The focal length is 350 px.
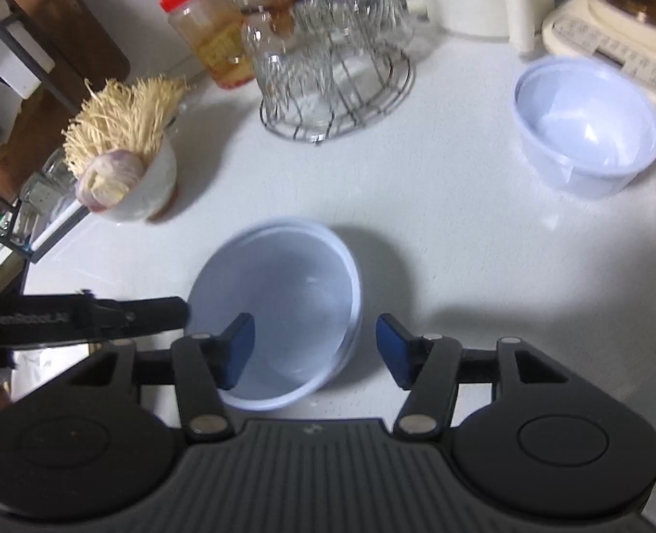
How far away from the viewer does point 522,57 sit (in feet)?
0.888

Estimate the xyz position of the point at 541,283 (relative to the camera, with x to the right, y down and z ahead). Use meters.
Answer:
(0.131, 0.013, 0.190)

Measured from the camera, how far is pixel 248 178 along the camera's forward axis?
32.8cm

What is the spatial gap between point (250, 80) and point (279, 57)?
20.2 cm

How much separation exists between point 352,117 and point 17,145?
520 mm

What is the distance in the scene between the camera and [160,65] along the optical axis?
1.463 feet

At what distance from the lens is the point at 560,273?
0.188 m

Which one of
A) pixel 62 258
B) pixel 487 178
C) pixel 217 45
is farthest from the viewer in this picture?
pixel 62 258

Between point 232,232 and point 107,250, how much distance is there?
7.76 inches

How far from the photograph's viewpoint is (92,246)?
39.5 centimetres

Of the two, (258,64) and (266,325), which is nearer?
(266,325)

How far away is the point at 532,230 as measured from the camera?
0.206 meters

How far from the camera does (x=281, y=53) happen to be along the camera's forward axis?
9.55 inches

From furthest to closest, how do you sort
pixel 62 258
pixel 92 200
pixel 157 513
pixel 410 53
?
pixel 62 258 → pixel 410 53 → pixel 92 200 → pixel 157 513

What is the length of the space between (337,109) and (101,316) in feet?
0.850

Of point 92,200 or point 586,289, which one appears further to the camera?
point 92,200

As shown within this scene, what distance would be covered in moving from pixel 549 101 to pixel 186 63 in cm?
51.0

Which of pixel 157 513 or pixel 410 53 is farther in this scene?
pixel 410 53

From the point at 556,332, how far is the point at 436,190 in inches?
5.19

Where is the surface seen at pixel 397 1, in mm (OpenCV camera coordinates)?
(69, -246, 261)

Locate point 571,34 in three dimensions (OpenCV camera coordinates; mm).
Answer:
(229, -204, 215)

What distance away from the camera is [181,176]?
376 millimetres

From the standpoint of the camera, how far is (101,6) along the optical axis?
1.071 feet
